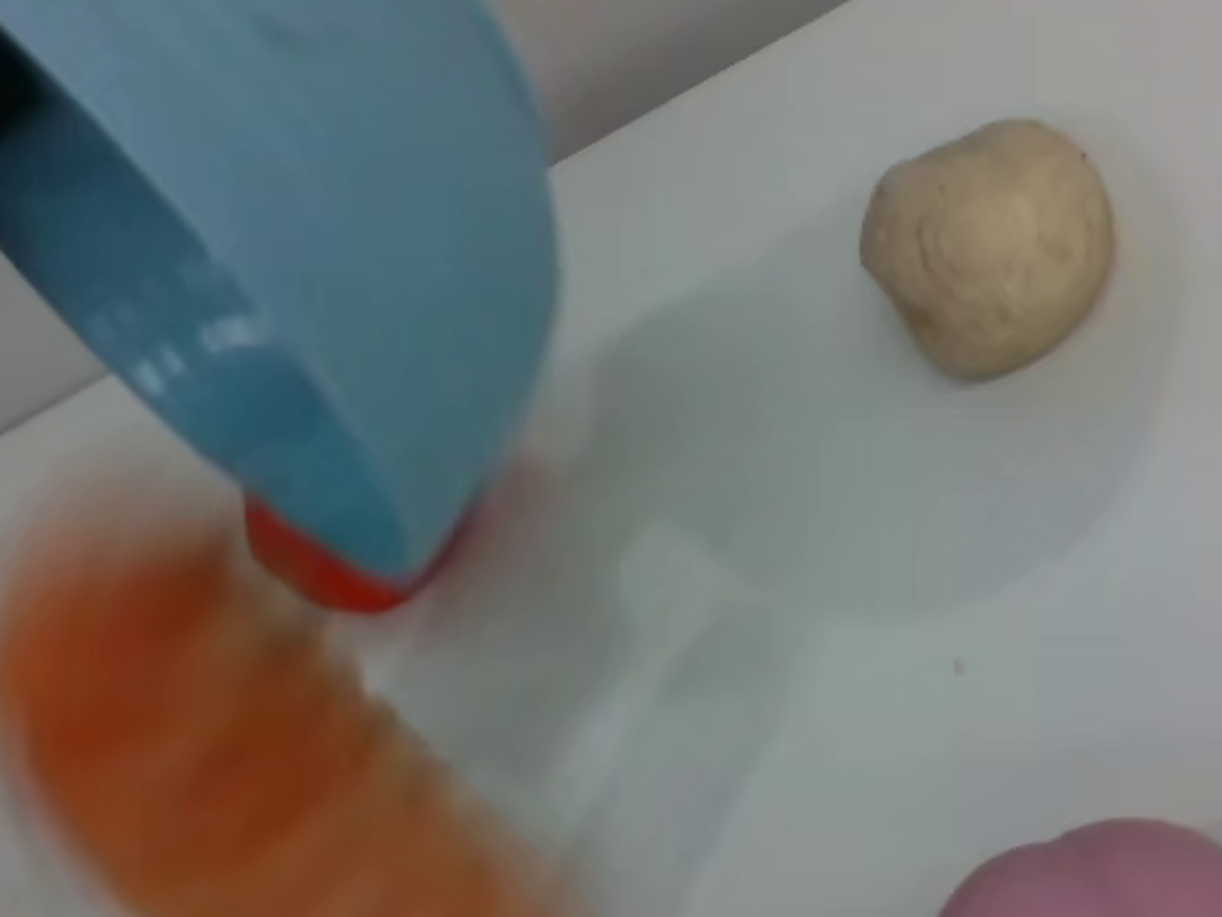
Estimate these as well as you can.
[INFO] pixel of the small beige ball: (x=986, y=246)
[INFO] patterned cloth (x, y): Not in view.
